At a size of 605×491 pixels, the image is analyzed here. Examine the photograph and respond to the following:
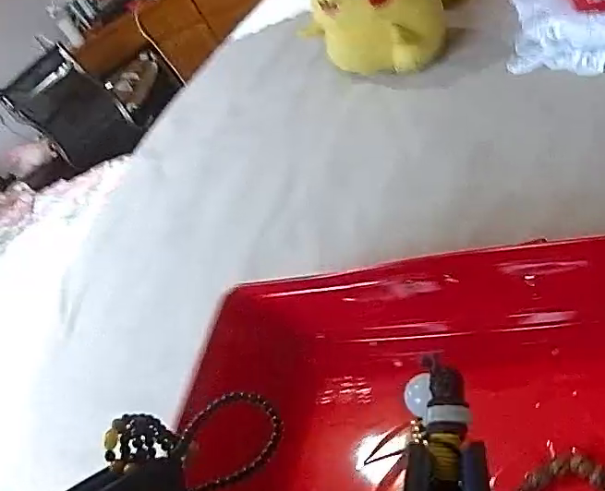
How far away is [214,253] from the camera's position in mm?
501

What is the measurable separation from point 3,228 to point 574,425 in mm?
2281

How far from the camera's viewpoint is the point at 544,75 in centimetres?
44.5

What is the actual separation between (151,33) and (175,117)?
1873 mm

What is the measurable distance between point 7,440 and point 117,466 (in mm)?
431

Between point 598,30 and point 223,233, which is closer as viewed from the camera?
point 598,30

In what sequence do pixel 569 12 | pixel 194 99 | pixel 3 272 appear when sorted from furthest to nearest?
pixel 3 272, pixel 194 99, pixel 569 12

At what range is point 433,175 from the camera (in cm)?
42.0

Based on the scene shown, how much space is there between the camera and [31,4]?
2774 mm

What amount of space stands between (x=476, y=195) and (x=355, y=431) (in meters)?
0.185

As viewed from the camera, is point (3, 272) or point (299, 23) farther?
point (3, 272)

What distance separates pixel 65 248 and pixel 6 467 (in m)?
1.199

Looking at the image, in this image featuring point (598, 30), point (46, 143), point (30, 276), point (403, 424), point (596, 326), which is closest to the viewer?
point (596, 326)

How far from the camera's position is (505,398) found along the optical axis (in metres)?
0.270

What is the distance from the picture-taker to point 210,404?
1.013 feet

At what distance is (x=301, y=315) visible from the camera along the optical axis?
13.45 inches

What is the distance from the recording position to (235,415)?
32.2 cm

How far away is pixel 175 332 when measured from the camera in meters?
0.458

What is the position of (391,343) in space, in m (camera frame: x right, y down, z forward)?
(0.052, 0.058, 0.329)

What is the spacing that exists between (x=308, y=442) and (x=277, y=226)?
20.6 centimetres

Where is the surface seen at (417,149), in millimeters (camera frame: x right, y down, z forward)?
(92, -79, 453)

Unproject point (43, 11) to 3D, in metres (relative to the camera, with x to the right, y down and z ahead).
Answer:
(-1.546, -1.349, 2.824)

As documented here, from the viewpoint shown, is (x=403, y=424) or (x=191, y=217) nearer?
(x=403, y=424)
